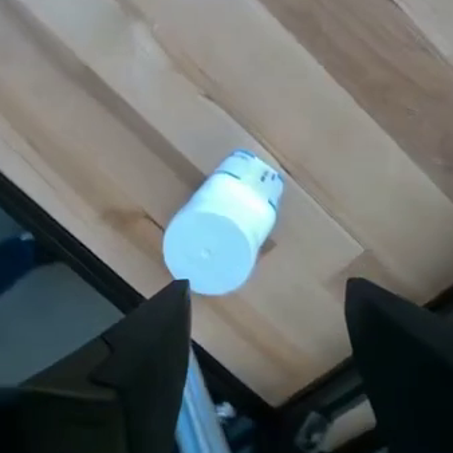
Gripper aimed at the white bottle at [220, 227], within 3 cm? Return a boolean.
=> True
